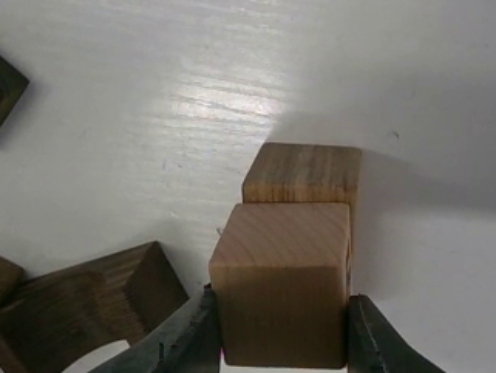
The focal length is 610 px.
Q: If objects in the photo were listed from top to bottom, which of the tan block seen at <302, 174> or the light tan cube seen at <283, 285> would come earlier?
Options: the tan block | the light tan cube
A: the tan block
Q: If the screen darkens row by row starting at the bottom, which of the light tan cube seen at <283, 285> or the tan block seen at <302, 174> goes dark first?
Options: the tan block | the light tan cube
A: the light tan cube
